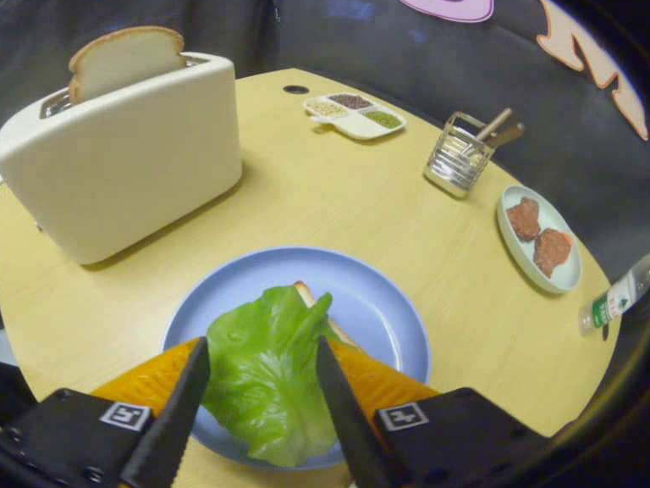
depth at the surface at (x=190, y=259) (centimetres) = 25
the surface at (x=289, y=223) depth (from camera) (centimetres) = 30
the surface at (x=318, y=169) compared to the surface at (x=290, y=78), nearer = surface at (x=318, y=169)
